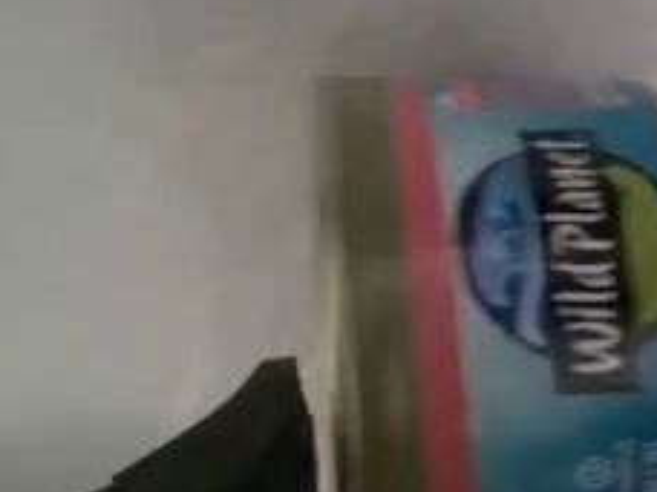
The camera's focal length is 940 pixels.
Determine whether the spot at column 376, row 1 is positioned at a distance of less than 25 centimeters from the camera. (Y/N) Y
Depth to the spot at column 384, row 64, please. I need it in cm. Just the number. 15.1
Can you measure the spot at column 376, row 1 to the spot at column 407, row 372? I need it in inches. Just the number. 3.1
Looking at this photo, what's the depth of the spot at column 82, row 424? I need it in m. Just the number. 0.184
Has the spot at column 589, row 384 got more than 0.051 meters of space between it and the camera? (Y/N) Y
